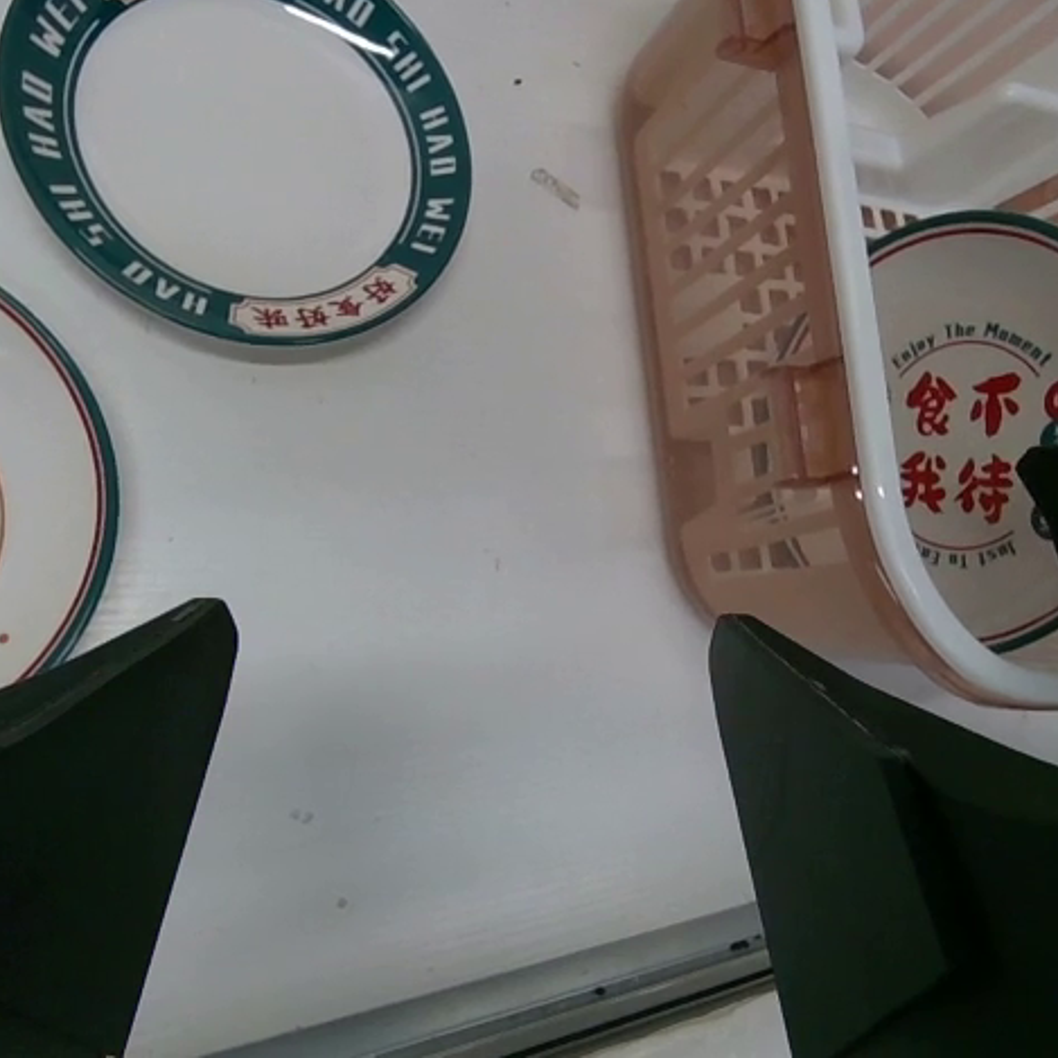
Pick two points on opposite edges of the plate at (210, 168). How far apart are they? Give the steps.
True span: about 19.5 cm
Edge pixels: (14, 160), (470, 160)
Span in pixels = 470 - 14 = 456 px
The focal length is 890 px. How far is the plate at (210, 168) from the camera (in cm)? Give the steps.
Distance from the camera = focal length * true span / span in pixels = 890 * 19.5 / 456 = 38.1 cm
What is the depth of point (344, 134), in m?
0.412
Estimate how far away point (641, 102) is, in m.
0.472
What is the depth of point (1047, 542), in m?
0.367
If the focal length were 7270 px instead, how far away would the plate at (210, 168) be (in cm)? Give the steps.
Distance from the camera = focal length * true span / span in pixels = 7270 * 19.5 / 456 = 310.9 cm
